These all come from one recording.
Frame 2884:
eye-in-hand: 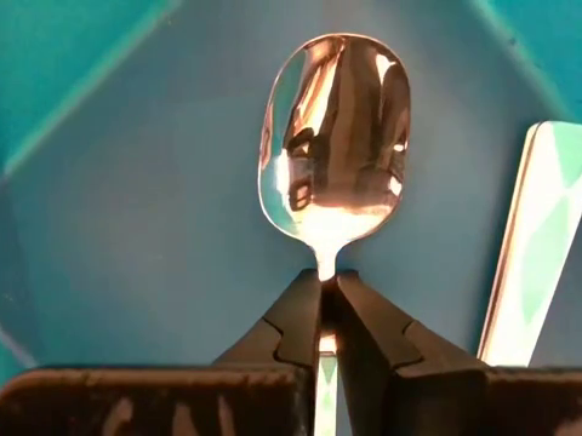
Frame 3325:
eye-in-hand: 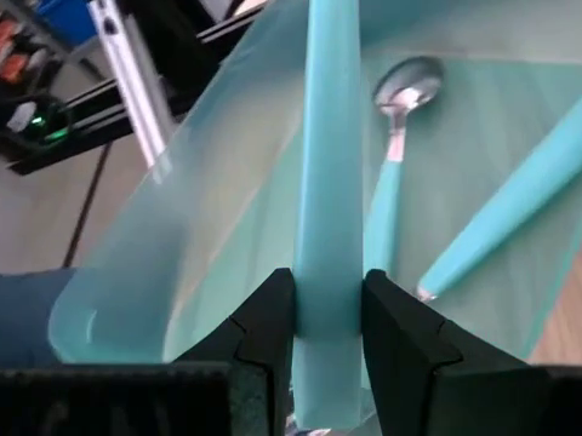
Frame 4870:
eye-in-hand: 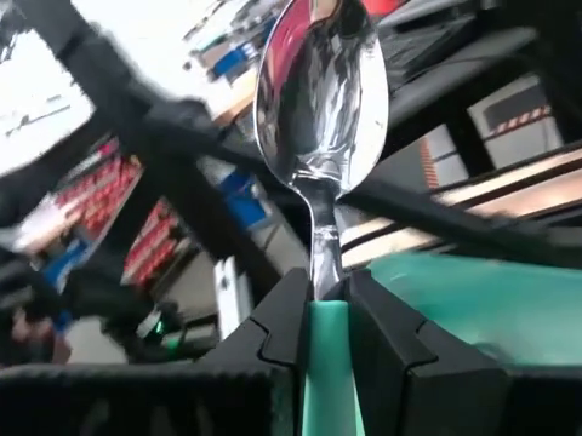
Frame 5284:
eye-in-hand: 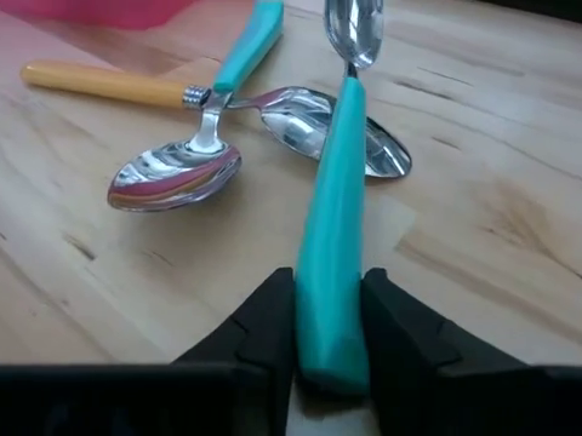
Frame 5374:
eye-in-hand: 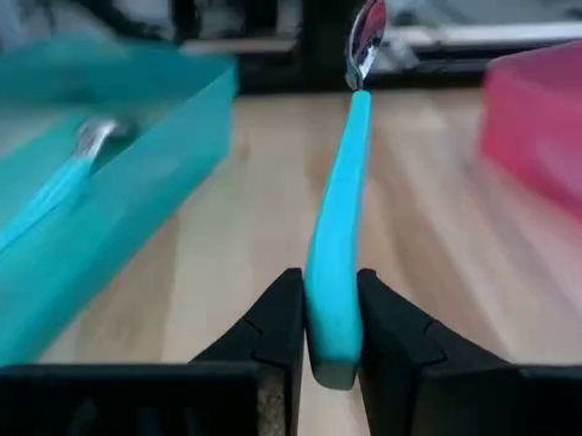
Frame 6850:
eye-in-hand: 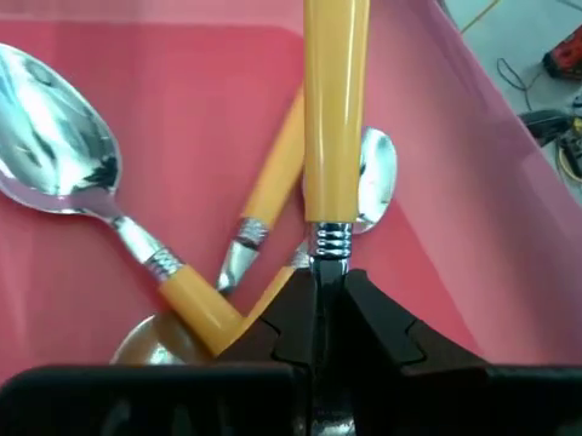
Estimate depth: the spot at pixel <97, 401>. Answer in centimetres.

About 3.4 cm from the camera.

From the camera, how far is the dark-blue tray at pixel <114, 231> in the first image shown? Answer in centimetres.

Depth: 11.9 cm.

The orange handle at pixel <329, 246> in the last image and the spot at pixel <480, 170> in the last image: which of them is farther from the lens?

The spot at pixel <480, 170> in the last image is further away.

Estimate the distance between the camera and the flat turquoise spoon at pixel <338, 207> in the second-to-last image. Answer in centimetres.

Roughly 11.4 cm from the viewpoint.

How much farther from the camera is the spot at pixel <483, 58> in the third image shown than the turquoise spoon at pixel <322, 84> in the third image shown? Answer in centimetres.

Just about 45.3 cm.

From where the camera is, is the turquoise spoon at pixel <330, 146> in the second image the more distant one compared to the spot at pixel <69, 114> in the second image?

no

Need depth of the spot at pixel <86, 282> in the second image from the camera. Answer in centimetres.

Looks like 19.2 cm.

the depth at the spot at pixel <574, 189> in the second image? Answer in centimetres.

Maybe 16.7 cm.

